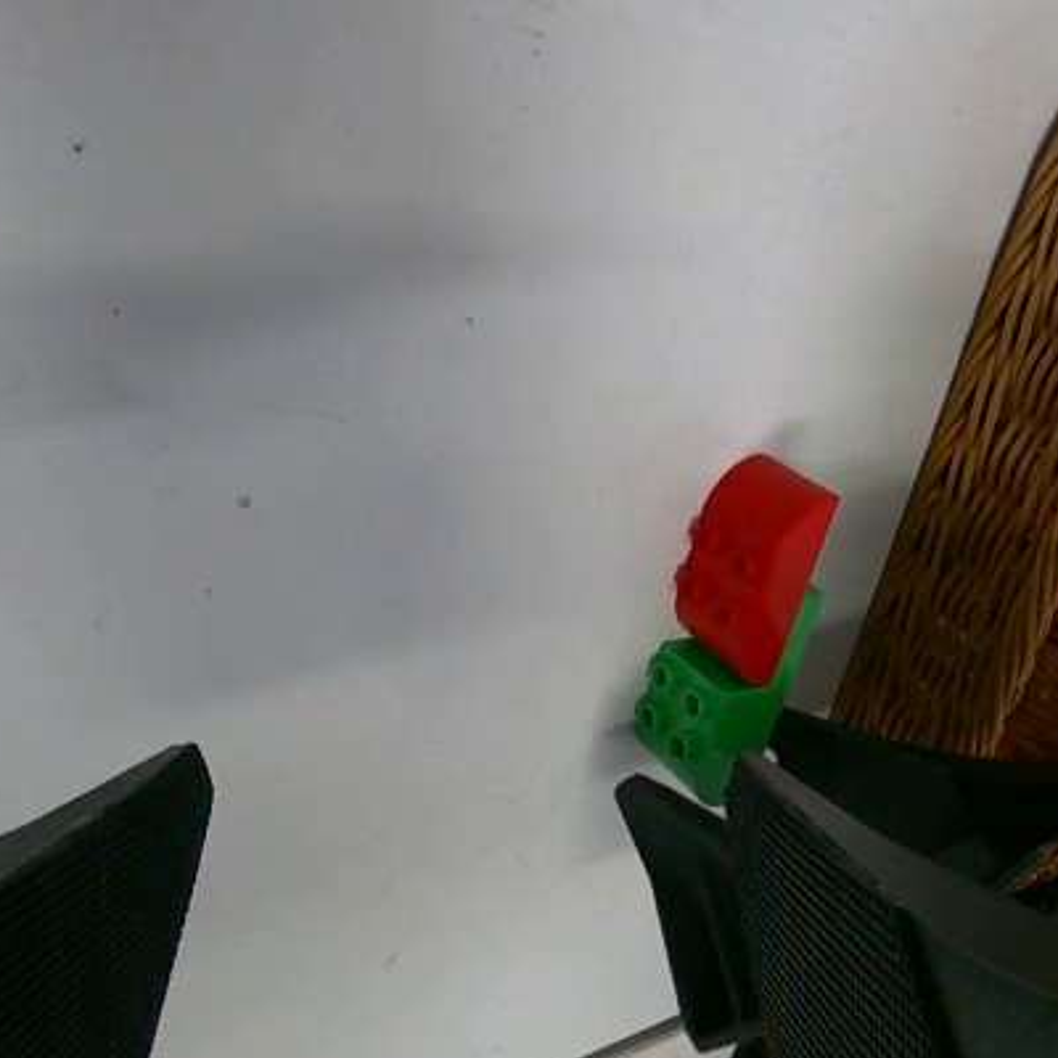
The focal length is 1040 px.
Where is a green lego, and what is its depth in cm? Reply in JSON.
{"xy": [704, 715], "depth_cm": 31.2}
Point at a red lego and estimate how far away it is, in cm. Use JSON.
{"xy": [757, 535], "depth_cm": 28.8}
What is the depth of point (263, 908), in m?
0.296
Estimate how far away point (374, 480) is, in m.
0.240
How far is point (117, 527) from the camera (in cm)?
21.3
